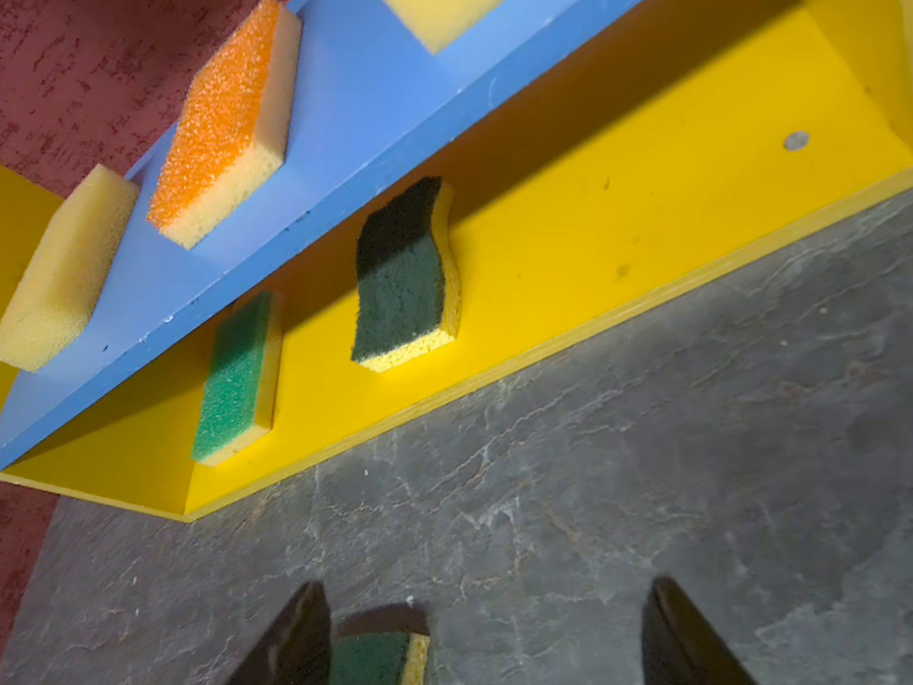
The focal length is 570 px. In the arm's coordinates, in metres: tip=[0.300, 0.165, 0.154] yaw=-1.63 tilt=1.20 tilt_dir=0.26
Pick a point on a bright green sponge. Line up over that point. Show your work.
Bright green sponge: at (241, 391)
Going straight down, the gripper lands at: (763, 679)
Gap right in the picture ≈ -0.301 m
Gap up in the picture ≈ 0.173 m
Picture right, in the arm's axes = (cos(yaw), sin(yaw)) = (cos(-1.63), sin(-1.63)) = (-0.059, -0.998)
Picture up, in the arm's axes = (-sin(yaw), cos(yaw)) = (0.998, -0.059)
Move = gap right × picture right + gap up × picture up = -0.301 × (-0.059, -0.998) + 0.173 × (0.998, -0.059) = (0.190, 0.290) m
Target = tip + move = (0.300, 0.165) + (0.190, 0.290) = (0.490, 0.455) m
Length of the move = √(0.190² + 0.290²) = 0.347 m
Lined up already (within 0.02 m)? 0.347 ≥ 0.02, so no
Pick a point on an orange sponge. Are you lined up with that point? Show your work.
Orange sponge: at (229, 145)
Going straight down, the gripper lands at: (763, 679)
Gap right in the picture ≈ -0.109 m
Gap up in the picture ≈ 0.166 m
Picture right, in the arm's axes = (cos(yaw), sin(yaw)) = (cos(-1.63), sin(-1.63)) = (-0.059, -0.998)
Picture up, in the arm's axes = (-sin(yaw), cos(yaw)) = (0.998, -0.059)
Move = gap right × picture right + gap up × picture up = -0.109 × (-0.059, -0.998) + 0.166 × (0.998, -0.059) = (0.172, 0.099) m
Target = tip + move = (0.300, 0.165) + (0.172, 0.099) = (0.472, 0.264) m
Length of the move = √(0.172² + 0.099²) = 0.198 m
Lined up (within 0.02 m)? 0.198 ≥ 0.02, so no
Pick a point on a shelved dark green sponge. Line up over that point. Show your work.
Shelved dark green sponge: at (405, 255)
Going straight down, the gripper lands at: (763, 679)
Gap right in the picture ≈ -0.141 m
Gap up in the picture ≈ 0.208 m
Picture right, in the arm's axes = (cos(yaw), sin(yaw)) = (cos(-1.63), sin(-1.63)) = (-0.059, -0.998)
Picture up, in the arm's axes = (-sin(yaw), cos(yaw)) = (0.998, -0.059)
Move = gap right × picture right + gap up × picture up = -0.141 × (-0.059, -0.998) + 0.208 × (0.998, -0.059) = (0.216, 0.128) m
Target = tip + move = (0.300, 0.165) + (0.216, 0.128) = (0.516, 0.293) m
Length of the move = √(0.216² + 0.128²) = 0.251 m
Lined up already (within 0.02 m)? 0.251 ≥ 0.02, so no
